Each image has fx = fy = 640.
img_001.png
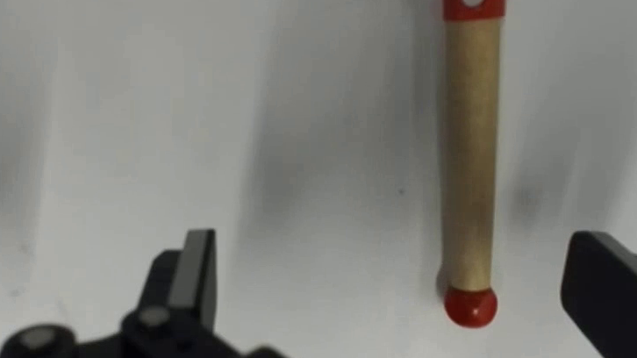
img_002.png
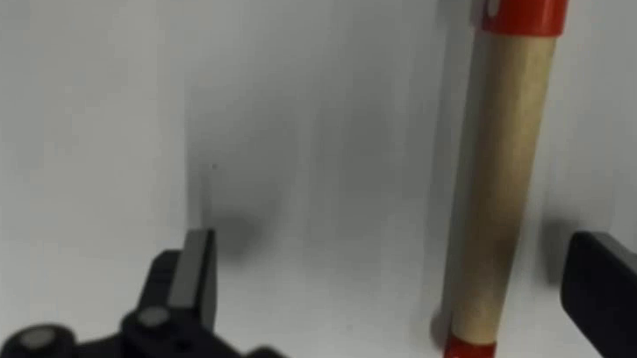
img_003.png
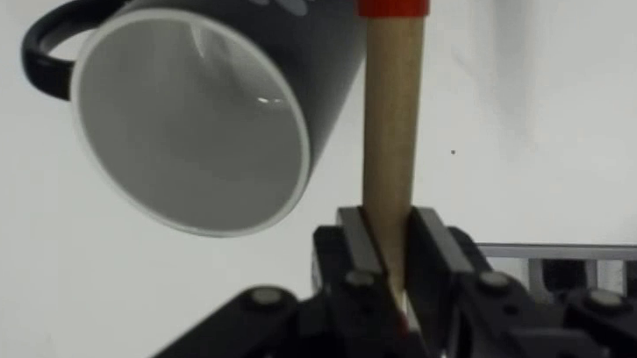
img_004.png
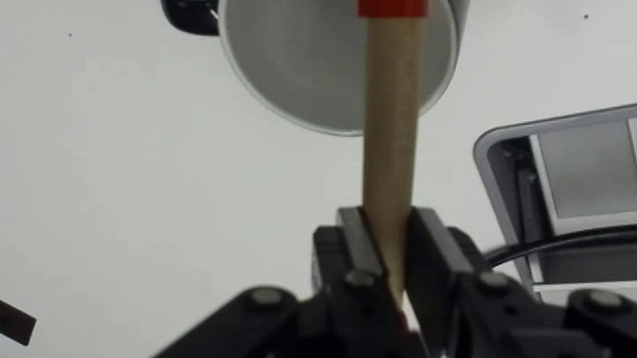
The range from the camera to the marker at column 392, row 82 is 15.2 cm.
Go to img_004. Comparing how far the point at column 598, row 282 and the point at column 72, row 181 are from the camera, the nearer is the point at column 598, row 282.
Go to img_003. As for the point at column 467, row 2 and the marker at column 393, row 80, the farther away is the point at column 467, row 2.
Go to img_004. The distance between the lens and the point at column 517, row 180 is 36.1 cm.
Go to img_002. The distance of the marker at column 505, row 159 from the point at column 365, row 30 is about 4.4 cm.
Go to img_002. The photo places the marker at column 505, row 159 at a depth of 15.2 cm.
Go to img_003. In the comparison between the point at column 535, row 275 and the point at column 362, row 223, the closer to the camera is the point at column 362, row 223.
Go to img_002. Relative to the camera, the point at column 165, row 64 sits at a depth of 15.6 cm.
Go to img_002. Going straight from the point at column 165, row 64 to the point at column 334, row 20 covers 4.2 cm.
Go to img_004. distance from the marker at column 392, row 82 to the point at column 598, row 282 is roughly 28.6 cm
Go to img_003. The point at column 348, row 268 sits 14.2 cm from the camera.
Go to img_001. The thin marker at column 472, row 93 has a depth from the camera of 17.4 cm.
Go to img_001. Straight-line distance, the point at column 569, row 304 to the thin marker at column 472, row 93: 5.9 cm.
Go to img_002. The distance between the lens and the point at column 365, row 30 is 15.3 cm.
